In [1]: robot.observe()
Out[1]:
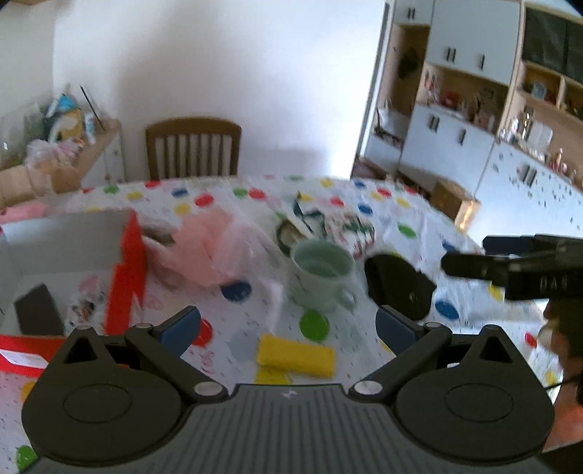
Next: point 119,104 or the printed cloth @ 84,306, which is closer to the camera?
The printed cloth @ 84,306.

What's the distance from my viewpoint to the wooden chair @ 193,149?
1161 mm.

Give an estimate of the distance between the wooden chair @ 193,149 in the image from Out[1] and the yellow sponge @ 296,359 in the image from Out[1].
1126 mm.

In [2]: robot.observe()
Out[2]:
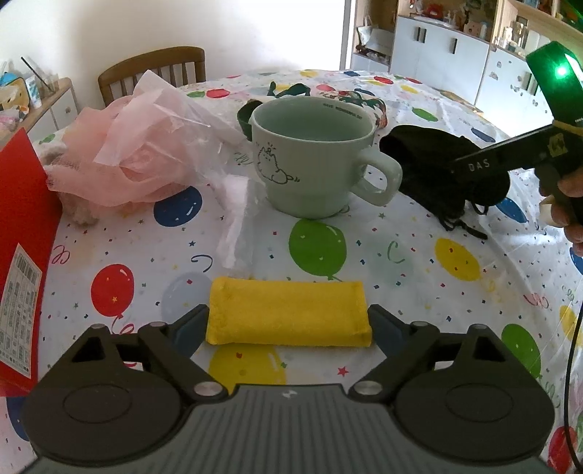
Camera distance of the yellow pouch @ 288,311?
141 mm.

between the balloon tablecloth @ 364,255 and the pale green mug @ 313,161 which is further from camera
The balloon tablecloth.

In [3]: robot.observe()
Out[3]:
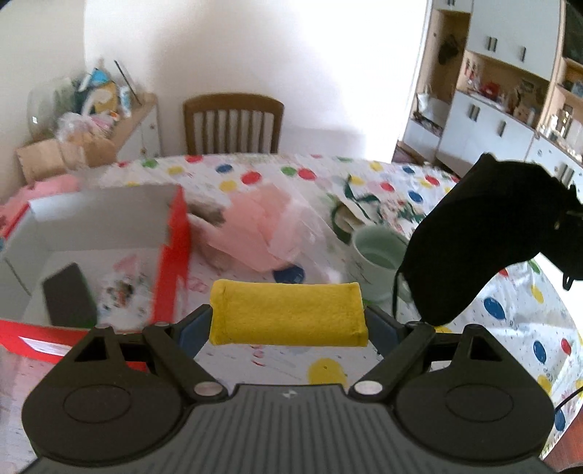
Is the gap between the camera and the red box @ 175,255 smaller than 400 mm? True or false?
True.

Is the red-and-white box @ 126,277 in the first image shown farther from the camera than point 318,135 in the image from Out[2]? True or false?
True.

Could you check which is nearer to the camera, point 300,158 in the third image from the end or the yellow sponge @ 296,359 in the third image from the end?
The yellow sponge @ 296,359 in the third image from the end.

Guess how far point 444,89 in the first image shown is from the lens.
2095 mm.

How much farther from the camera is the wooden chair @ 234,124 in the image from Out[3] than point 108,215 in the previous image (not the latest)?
927 mm.

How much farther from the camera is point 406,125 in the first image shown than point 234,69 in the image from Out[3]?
1526 mm.

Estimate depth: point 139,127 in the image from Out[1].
1028 mm.

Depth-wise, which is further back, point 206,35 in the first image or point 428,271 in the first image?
Point 206,35 in the first image.

